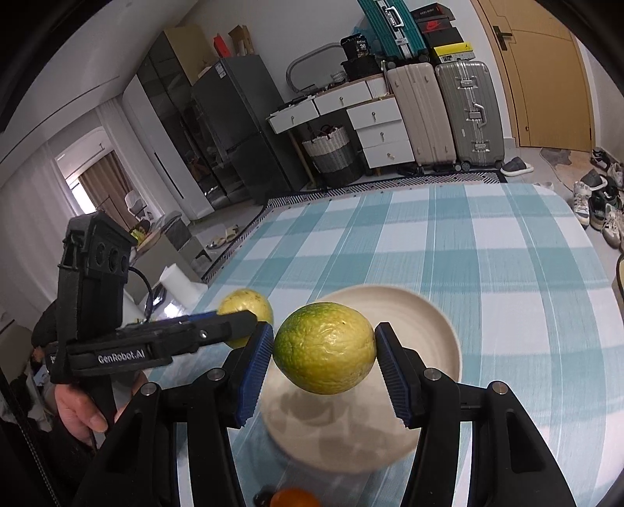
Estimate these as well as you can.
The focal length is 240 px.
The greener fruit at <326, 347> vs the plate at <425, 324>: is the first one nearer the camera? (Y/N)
Y
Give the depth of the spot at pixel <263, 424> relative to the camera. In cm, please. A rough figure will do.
21
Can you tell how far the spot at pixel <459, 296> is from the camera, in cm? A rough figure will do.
24
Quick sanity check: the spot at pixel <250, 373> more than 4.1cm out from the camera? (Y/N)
Y
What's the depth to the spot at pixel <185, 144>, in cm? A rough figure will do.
217
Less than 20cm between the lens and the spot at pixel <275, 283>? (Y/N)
N
